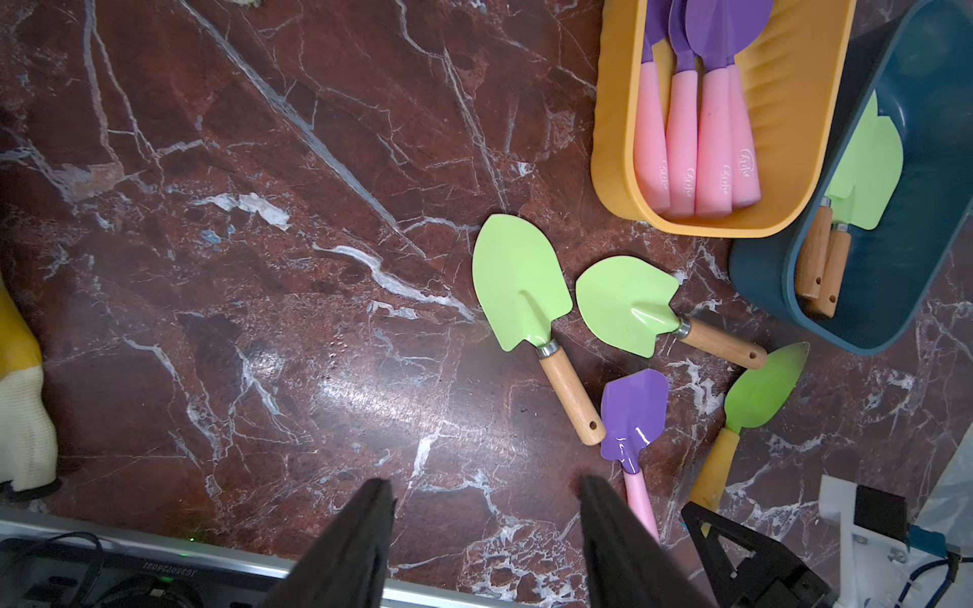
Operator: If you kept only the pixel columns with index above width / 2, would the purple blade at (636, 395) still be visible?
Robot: yes
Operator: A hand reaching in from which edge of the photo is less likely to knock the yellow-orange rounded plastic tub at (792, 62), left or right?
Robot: left
